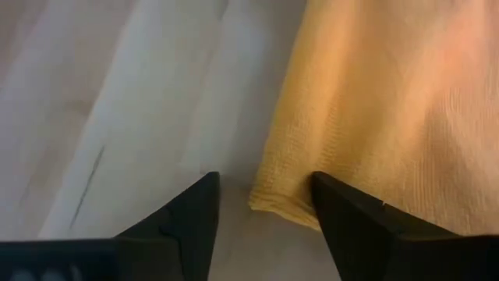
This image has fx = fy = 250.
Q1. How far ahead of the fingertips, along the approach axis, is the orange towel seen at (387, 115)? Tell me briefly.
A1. 1.8 cm more.

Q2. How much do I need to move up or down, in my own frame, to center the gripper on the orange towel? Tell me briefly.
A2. 2.5 cm up.

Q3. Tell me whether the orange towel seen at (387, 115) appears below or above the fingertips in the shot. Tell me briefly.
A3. The orange towel seen at (387, 115) appears above the fingertips in the shot.

